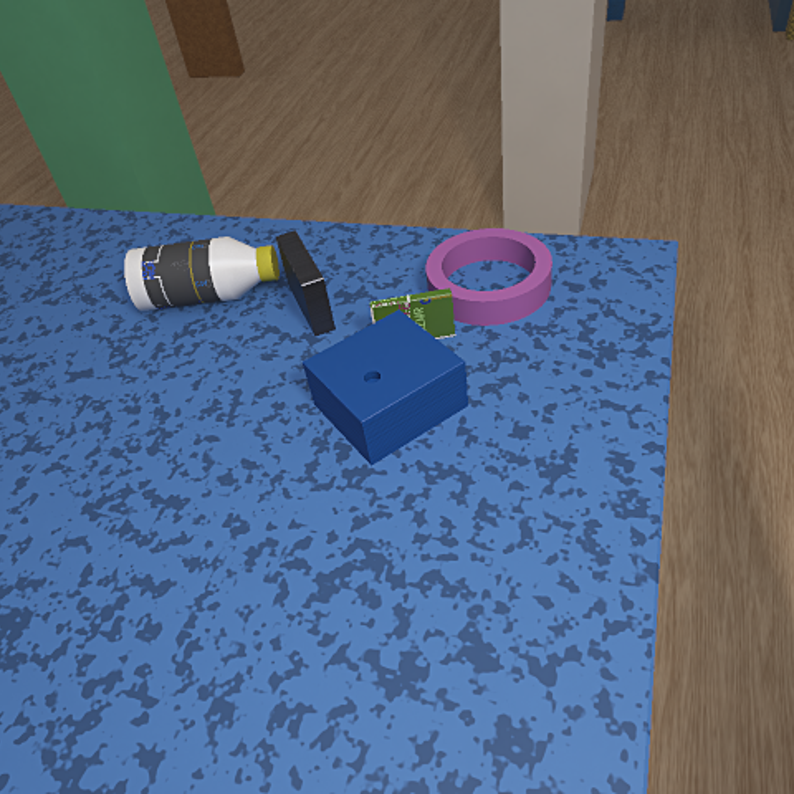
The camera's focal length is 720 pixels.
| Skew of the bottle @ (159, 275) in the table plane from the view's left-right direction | 2 degrees |
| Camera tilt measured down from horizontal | 45 degrees |
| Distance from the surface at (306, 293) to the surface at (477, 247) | 16.2 centimetres |
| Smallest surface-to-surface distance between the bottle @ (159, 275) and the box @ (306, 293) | 0.6 centimetres |
